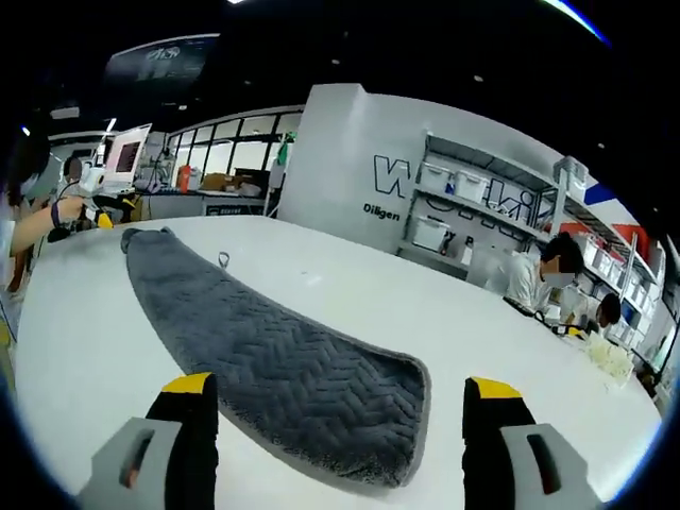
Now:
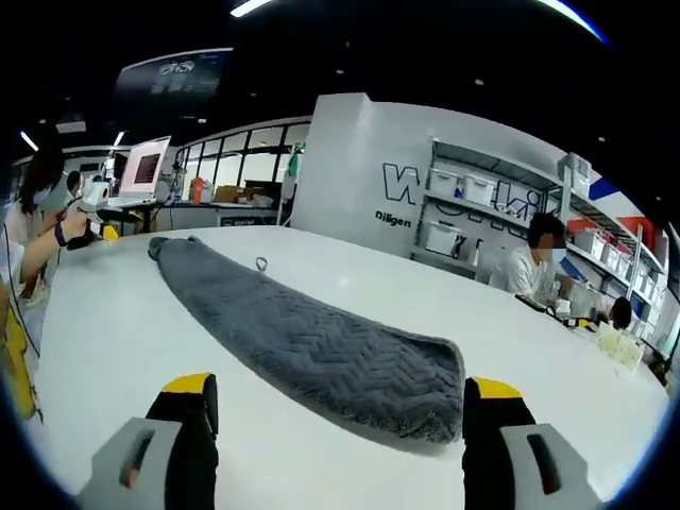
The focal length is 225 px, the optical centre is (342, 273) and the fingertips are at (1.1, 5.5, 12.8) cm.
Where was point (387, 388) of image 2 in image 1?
[330, 414]
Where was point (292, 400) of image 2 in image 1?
[228, 420]
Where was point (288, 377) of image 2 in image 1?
[222, 394]
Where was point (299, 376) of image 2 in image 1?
[232, 394]
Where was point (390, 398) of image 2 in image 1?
[329, 430]
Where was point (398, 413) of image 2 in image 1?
[334, 451]
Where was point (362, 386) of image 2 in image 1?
[302, 411]
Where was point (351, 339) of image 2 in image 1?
[302, 350]
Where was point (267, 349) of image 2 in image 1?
[204, 359]
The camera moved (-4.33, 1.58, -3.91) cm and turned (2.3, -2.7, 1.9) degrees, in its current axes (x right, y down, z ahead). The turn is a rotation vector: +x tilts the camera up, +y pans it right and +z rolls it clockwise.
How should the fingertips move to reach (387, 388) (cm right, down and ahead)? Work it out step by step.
Same point in image 1: (330, 414)
Lens distortion: too large to triangulate
Depth by eye ~ 20.3 cm
Right of the camera ~ 4.6 cm
Down from the camera ~ 11.7 cm
Offset = (right, down, depth) - fingertips = (4.6, 11.7, 20.3) - (1.1, 5.5, 12.8) = (3.5, 6.2, 7.5) cm
Between the fingers? no
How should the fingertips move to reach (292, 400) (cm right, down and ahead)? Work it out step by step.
Same point in image 1: (228, 420)
Lens distortion: too large to triangulate
Depth by eye ~ 18.0 cm
Right of the camera ~ -4.6 cm
Down from the camera ~ 11.7 cm
Offset = (right, down, depth) - fingertips = (-4.6, 11.7, 18.0) - (1.1, 5.5, 12.8) = (-5.7, 6.2, 5.2) cm
Between the fingers? no
